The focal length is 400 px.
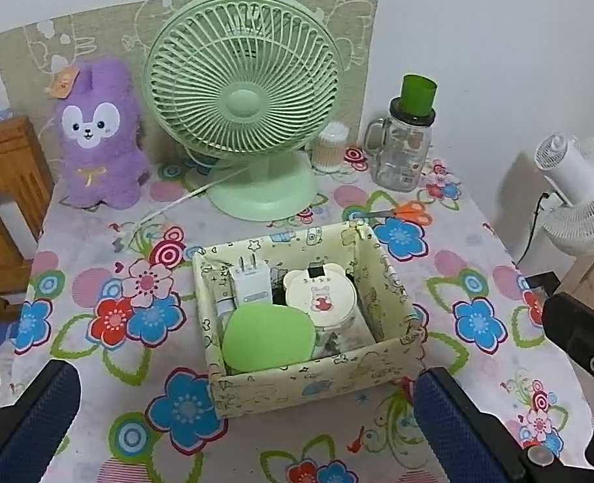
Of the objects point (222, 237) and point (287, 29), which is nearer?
point (287, 29)

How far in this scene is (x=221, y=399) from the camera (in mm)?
329

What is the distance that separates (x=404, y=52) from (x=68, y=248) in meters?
0.627

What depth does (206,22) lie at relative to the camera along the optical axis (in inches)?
13.34

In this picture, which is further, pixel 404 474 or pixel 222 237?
pixel 222 237

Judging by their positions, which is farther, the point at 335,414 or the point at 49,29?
the point at 49,29

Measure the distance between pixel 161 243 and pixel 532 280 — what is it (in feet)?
4.877

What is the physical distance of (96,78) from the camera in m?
0.489

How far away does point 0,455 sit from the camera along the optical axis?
0.189 feet

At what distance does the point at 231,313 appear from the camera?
0.426 meters

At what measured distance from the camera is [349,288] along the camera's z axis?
41.9 cm

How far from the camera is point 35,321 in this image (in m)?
0.423

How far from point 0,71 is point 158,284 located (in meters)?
0.419

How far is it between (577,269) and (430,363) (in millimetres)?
1249

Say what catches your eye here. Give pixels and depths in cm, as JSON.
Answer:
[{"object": "white charger plug", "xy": [250, 285], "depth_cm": 41.0}, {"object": "cotton-swab jar", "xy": [332, 149], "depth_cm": 63.8}, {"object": "purple plush rabbit", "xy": [100, 143], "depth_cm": 50.3}, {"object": "green rounded case", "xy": [268, 339], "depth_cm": 37.8}, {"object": "cream bear-shaped lidded tin", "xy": [319, 301], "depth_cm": 40.8}, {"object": "green desk fan", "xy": [244, 100], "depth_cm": 39.1}]

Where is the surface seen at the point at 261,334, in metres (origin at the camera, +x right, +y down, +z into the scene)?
(-0.034, 0.090, 0.383)

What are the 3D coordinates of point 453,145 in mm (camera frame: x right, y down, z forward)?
(343, -204, 805)

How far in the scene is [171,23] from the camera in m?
0.341
